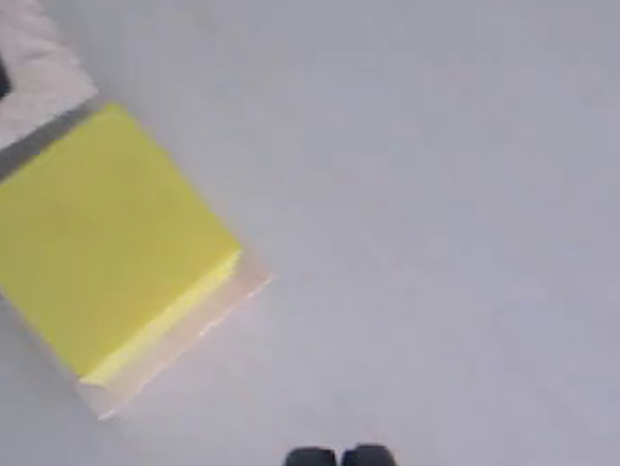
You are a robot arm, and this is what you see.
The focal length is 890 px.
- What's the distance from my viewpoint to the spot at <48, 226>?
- 10.3 inches.
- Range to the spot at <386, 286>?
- 16.3 inches.
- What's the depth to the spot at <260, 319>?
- 15.9 inches.
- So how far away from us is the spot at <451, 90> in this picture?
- 17.1 inches.
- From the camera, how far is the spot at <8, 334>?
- 15.4 inches.
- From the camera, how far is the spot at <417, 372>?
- 16.1 inches.
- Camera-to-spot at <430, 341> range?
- 16.2 inches.
